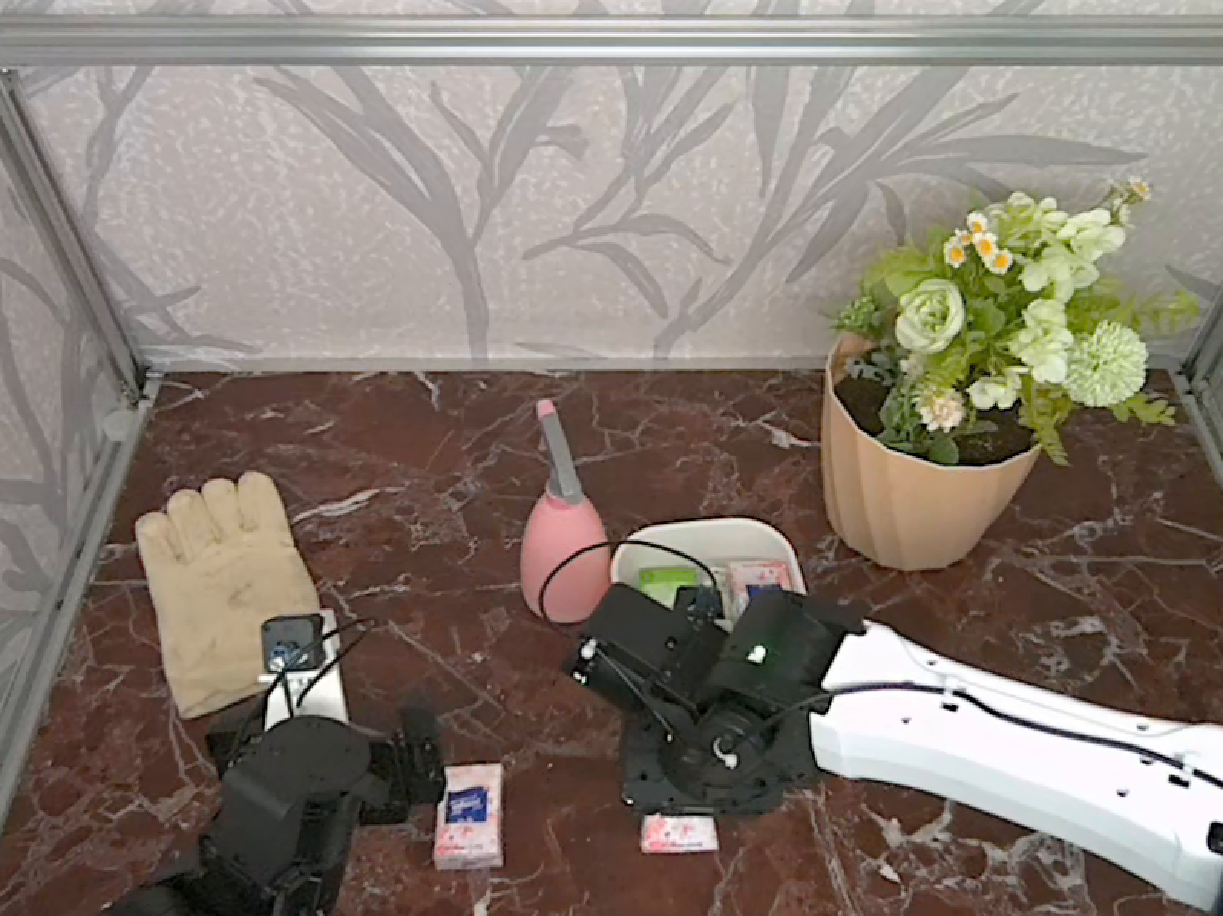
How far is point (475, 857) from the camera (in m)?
0.867
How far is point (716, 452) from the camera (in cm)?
116.0
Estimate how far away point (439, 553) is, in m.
1.079
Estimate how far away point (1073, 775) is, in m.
0.486
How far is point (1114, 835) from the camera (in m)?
0.473
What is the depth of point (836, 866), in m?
0.887
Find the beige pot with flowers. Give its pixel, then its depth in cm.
(926, 457), 92.4 cm
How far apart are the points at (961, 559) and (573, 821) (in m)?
0.440
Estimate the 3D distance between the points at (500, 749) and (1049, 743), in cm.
55.7
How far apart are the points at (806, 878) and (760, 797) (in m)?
0.218
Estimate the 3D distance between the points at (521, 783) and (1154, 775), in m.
0.567
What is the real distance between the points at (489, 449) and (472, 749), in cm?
33.0
